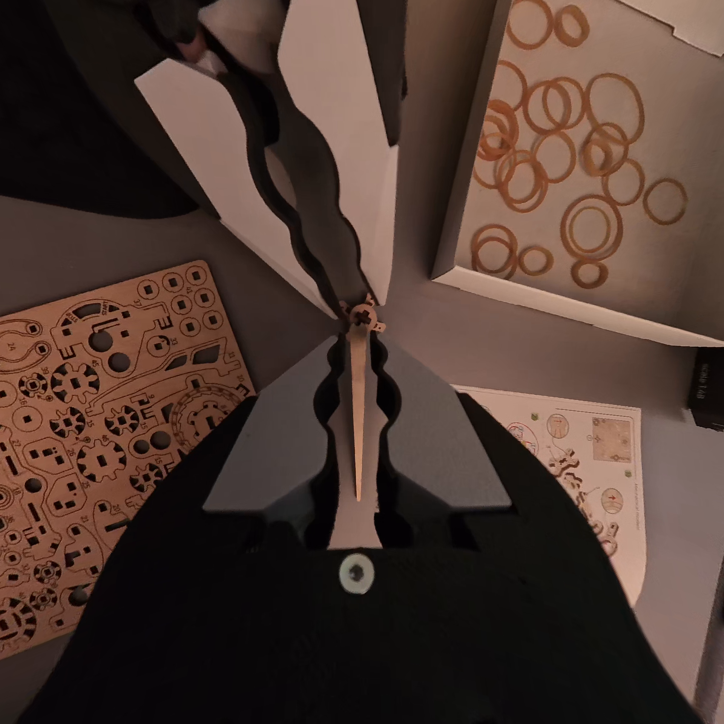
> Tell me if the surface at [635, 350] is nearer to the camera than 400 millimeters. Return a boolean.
true
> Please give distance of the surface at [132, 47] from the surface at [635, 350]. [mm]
279 millimeters
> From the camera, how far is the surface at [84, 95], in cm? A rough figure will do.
13 centimeters
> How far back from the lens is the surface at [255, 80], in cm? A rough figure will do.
12 centimeters
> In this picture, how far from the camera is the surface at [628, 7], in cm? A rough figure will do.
18 centimeters
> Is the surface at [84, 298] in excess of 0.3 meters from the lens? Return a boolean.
false
